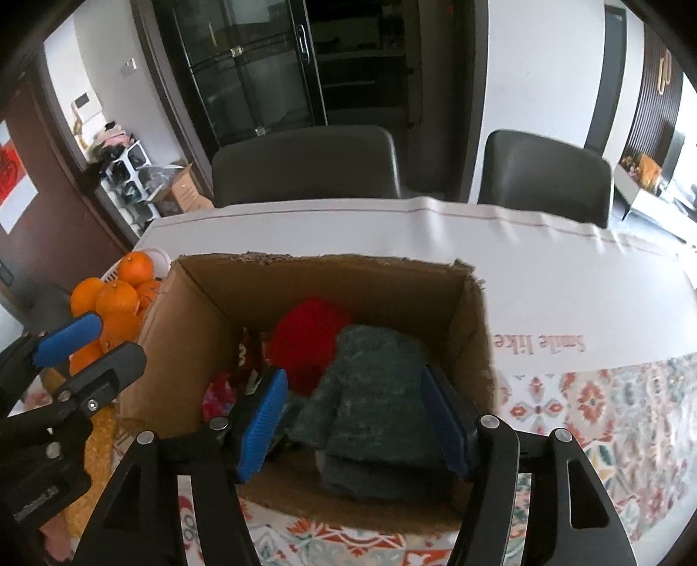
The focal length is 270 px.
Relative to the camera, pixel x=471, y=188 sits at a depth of 120 cm.
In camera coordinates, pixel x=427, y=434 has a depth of 14 cm.
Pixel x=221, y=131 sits 117 cm from the camera.
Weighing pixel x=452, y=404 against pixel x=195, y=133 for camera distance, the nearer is pixel x=452, y=404.
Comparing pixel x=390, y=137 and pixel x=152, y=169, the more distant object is pixel x=152, y=169.
